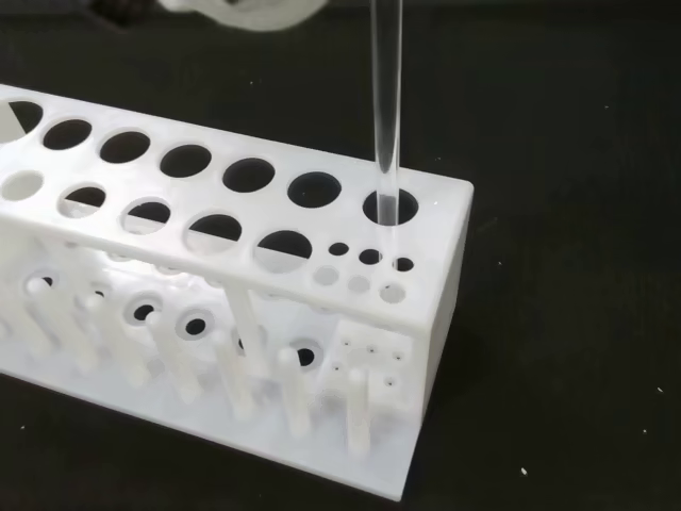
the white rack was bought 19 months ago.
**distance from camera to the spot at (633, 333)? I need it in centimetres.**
31.0 cm

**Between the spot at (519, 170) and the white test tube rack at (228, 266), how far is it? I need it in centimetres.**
21.0 cm

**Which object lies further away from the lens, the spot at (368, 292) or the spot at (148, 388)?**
the spot at (148, 388)

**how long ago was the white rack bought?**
19 months ago

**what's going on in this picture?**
a clear tube or rod is upright at one end of a white plastic rack with round holes and pegs, on a dark surface.

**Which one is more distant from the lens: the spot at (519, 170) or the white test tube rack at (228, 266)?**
the spot at (519, 170)

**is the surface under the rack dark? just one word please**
yes

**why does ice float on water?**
ice is less dense than liquid water because its molecules spread out as it freezes.

